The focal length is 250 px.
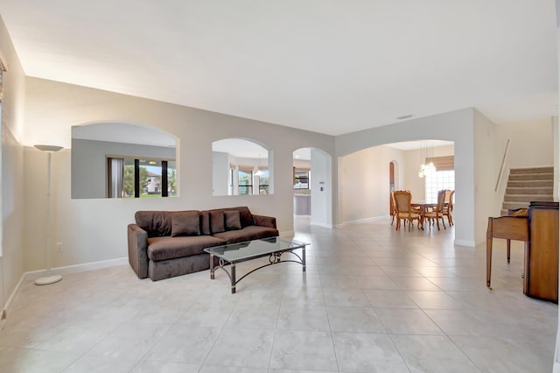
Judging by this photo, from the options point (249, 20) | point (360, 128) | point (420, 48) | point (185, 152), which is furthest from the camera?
point (360, 128)

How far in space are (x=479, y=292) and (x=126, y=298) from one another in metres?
3.68

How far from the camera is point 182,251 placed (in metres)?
3.21

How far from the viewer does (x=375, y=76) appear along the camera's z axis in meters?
3.27

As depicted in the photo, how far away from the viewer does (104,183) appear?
22.7ft

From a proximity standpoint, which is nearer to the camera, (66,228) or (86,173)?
(66,228)

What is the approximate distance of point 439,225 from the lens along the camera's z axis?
725 cm

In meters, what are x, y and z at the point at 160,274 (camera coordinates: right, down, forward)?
(-1.45, 1.07, 3.06)

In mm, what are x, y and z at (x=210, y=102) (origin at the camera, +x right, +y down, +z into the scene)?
(-1159, -1392, 4195)

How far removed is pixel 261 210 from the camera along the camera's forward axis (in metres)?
5.38

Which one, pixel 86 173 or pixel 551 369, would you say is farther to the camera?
pixel 86 173

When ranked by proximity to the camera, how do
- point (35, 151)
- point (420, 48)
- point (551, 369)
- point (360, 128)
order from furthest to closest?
point (360, 128)
point (35, 151)
point (420, 48)
point (551, 369)

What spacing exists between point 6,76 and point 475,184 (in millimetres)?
6622

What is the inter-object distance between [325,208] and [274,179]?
224 cm

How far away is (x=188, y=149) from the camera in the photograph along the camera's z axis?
437 cm

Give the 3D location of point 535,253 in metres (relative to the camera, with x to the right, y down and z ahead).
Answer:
(2.47, 0.65, 2.44)

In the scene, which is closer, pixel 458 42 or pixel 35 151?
pixel 458 42

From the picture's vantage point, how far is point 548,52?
8.95 ft

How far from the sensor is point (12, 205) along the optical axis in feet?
8.42

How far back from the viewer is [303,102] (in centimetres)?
421

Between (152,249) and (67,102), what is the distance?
7.61 feet

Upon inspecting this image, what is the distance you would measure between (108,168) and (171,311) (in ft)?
20.5

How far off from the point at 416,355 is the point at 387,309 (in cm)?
63
